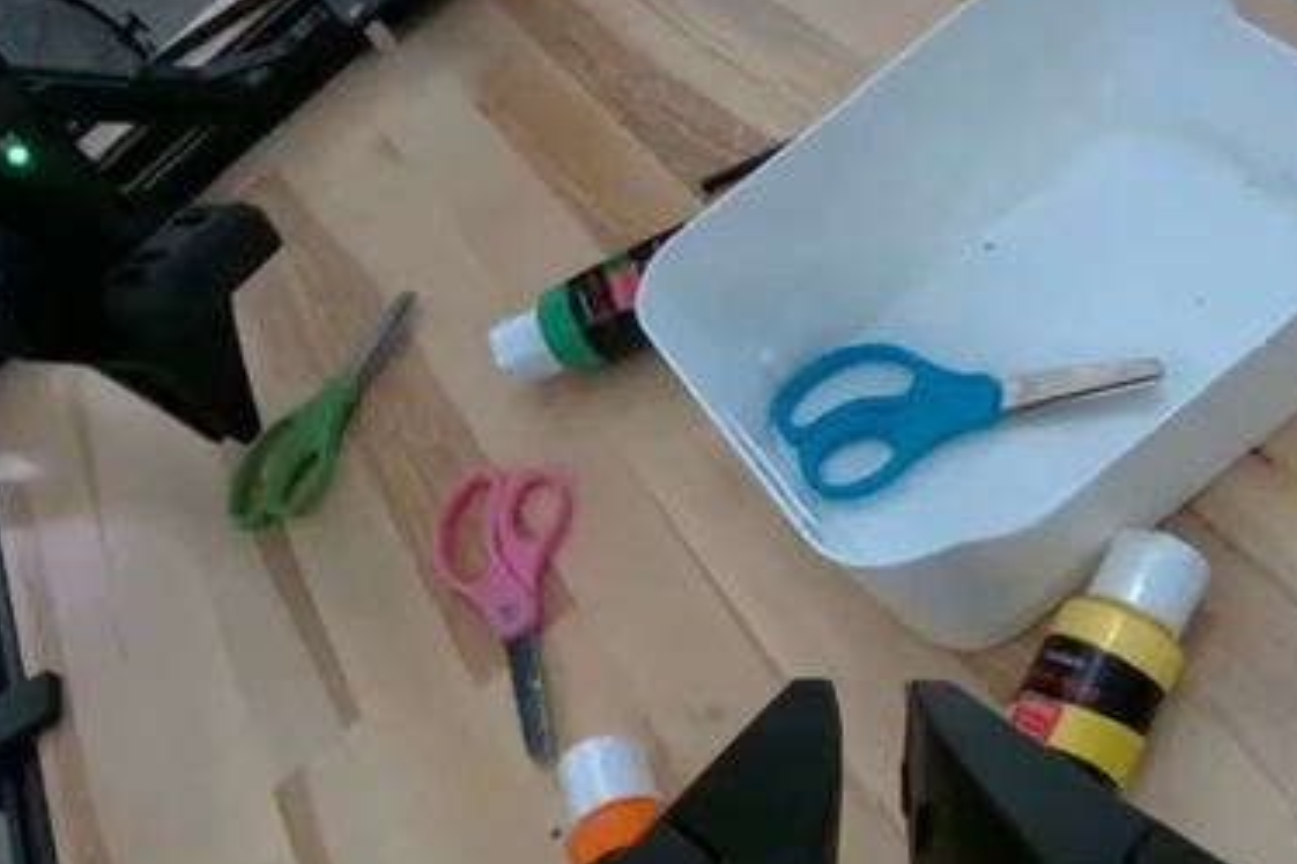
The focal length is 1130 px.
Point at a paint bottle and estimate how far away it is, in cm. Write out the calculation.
Pixel: (1107, 661)
Endpoints: (1054, 617), (1179, 680)
Size in pixels = √((1179 - 1054)² + (680 - 617)²) = 140 px
Real size ≈ 3.4 cm
Depth = focal length × real size / size in pixels = 1130 × 3.4 / 140 = 27.4 cm
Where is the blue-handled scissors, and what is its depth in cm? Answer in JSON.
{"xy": [955, 404], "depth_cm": 35.2}
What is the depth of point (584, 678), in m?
0.379
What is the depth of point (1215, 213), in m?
0.357
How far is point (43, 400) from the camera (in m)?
0.599
